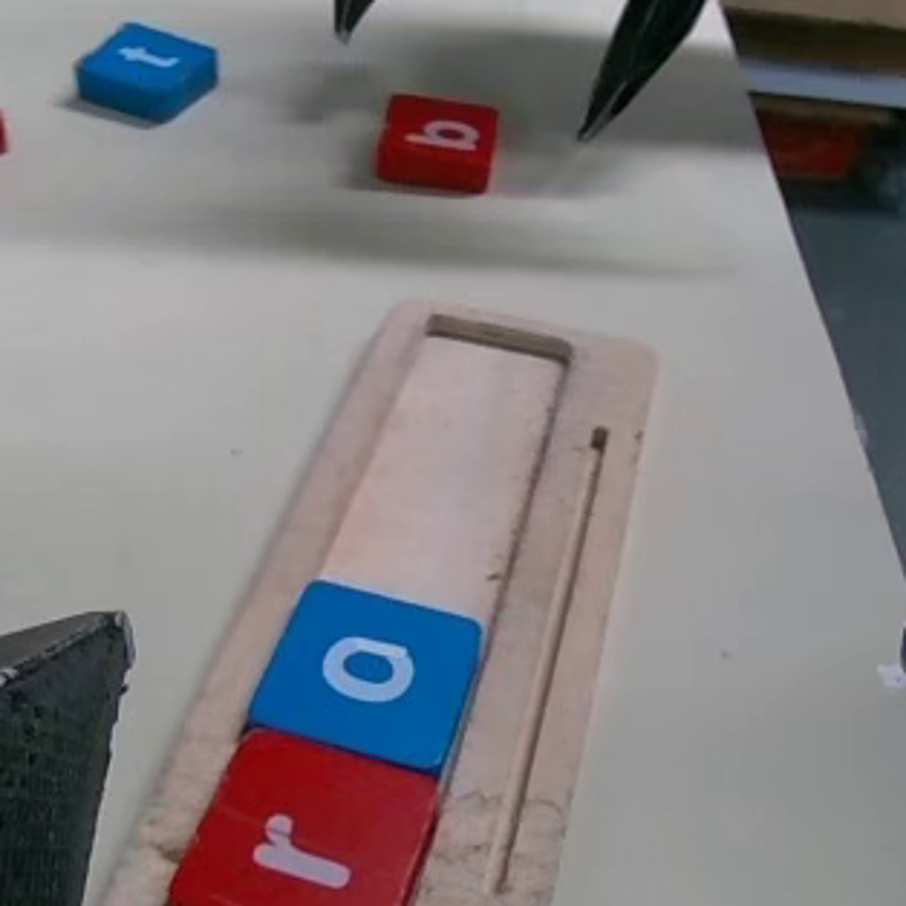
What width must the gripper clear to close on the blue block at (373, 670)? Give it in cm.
3.1
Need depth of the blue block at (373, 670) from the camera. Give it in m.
0.179
